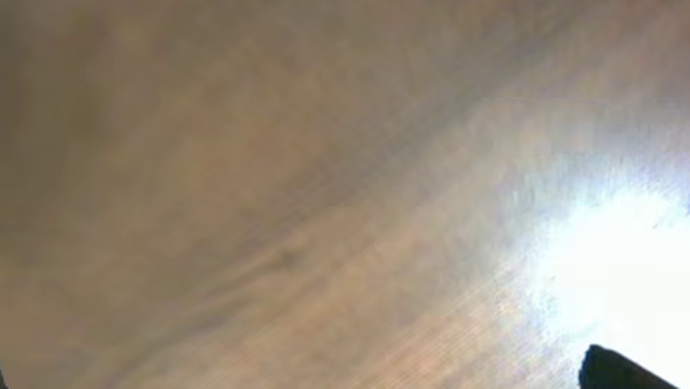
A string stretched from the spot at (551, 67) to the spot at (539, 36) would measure 1.6 cm.
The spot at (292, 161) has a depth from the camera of 27.6 cm.
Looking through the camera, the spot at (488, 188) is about 28.5 cm away.
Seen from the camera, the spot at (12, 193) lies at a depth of 26.9 cm.
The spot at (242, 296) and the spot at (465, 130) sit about 14.0 cm from each other.
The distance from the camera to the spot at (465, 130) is 28.0 cm.
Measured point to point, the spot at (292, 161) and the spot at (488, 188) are 9.8 cm apart.
